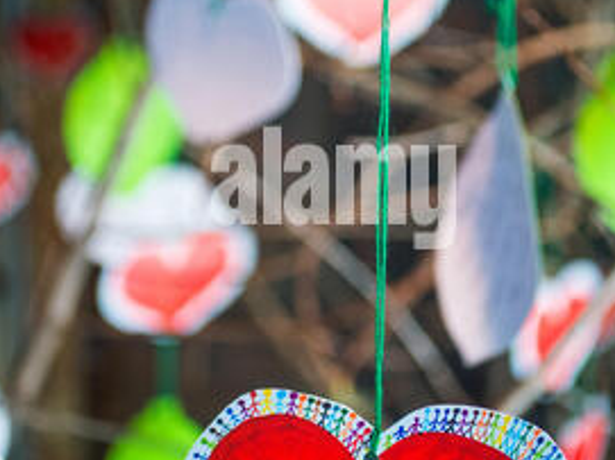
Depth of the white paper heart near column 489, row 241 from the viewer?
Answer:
58.1cm
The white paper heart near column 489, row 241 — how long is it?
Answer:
9.5cm
